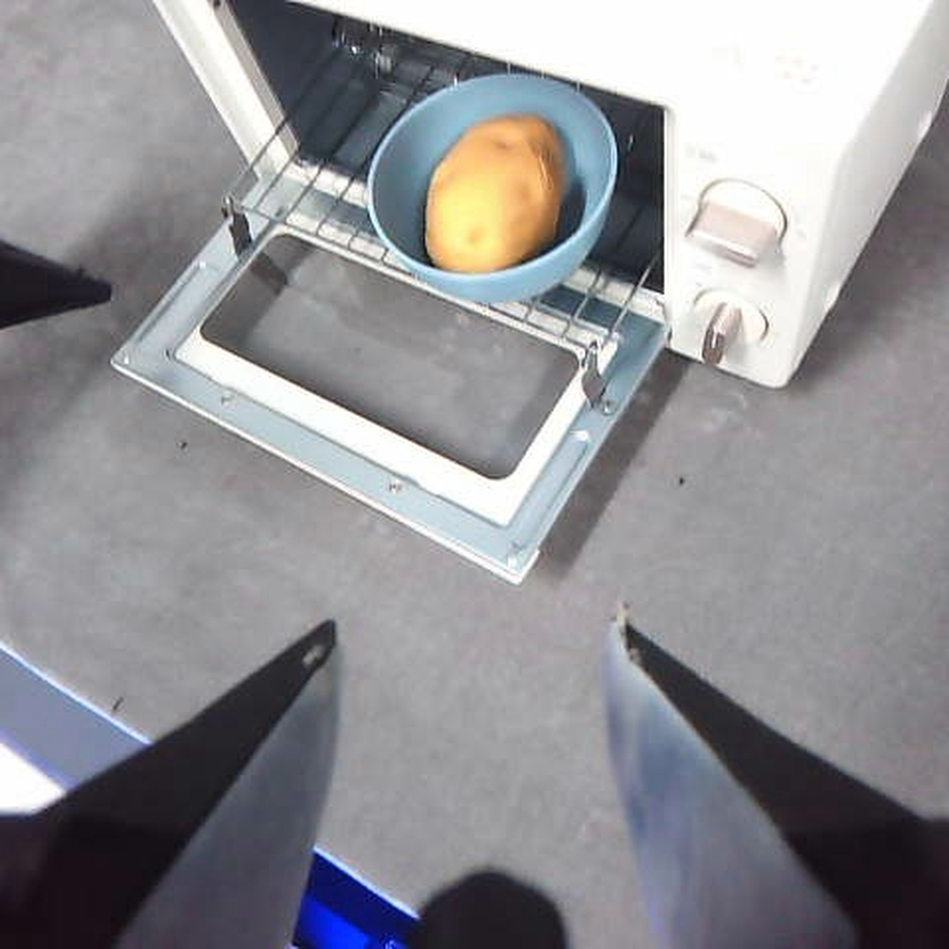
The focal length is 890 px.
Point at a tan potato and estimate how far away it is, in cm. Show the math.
Pixel: (495, 188)
Edges: (495, 119), (495, 269)
Apparent size = 269 − 119 = 150 px
True size ≈ 7.2 cm
Distance = focal length × true size ÷ apparent size = 890 × 7.2 ÷ 150 = 42.7 cm
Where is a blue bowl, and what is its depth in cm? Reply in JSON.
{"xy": [412, 149], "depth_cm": 45.9}
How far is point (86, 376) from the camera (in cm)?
59.5
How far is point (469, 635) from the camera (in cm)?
47.4
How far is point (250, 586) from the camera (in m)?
0.510
